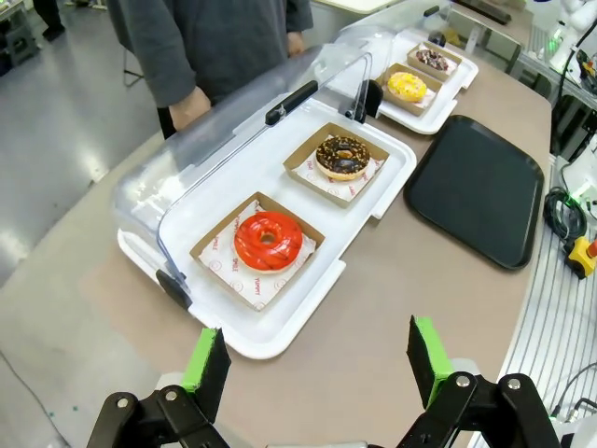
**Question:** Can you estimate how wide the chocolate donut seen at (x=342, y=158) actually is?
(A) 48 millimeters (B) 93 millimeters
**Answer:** (B)

